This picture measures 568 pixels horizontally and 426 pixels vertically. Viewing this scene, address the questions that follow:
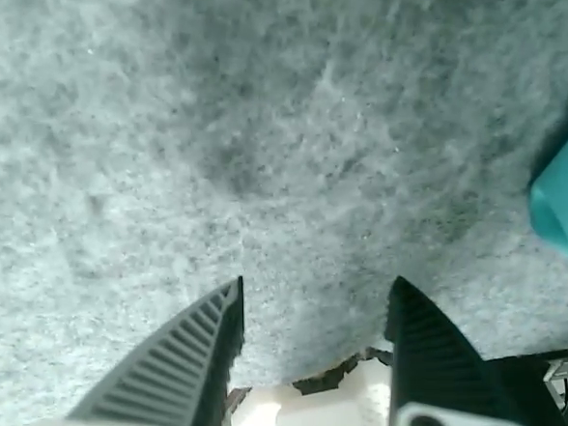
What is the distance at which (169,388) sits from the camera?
0.279 ft

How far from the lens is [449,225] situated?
0.17 metres

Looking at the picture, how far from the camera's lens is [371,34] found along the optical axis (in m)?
0.11

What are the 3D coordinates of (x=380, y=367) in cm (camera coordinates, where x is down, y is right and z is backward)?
(8.2, 5.1, -23.3)

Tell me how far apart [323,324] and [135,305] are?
0.08 meters

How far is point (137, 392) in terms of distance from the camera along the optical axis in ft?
0.27

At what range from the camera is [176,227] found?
146 millimetres

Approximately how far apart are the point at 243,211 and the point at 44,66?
6.9cm

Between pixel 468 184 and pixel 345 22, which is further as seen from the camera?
pixel 468 184

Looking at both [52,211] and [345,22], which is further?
[52,211]

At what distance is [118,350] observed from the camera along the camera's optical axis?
0.639ft

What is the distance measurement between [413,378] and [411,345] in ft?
0.04

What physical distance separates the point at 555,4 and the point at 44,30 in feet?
0.41

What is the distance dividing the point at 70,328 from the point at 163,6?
137 mm

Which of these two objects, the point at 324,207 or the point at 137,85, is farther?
the point at 324,207

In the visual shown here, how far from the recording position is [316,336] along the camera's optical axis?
20.8cm

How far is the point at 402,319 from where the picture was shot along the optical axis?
0.349 feet

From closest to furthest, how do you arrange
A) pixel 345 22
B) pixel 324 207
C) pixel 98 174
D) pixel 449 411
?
pixel 449 411, pixel 345 22, pixel 98 174, pixel 324 207

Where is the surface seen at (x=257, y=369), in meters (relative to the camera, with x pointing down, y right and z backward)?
(0.081, -0.014, -0.224)

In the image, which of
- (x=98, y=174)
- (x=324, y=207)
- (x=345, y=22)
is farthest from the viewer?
(x=324, y=207)

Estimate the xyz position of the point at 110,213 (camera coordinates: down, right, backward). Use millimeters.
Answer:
(0, -55, -139)

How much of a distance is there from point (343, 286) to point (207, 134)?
0.303ft

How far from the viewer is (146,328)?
0.609 feet
